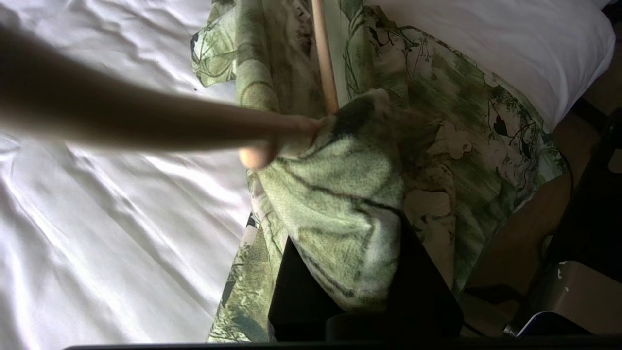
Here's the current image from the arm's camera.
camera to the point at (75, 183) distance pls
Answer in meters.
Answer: Estimated at 0.295 meters.
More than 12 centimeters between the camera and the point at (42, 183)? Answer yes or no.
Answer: Yes.
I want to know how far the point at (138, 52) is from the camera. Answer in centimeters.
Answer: About 34.8 centimeters from the camera.
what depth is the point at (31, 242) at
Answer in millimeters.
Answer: Looks like 272 millimeters.
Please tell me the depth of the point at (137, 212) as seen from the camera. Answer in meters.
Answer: Approximately 0.287 meters.
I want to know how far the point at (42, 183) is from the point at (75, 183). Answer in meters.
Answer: I get 0.030 meters.
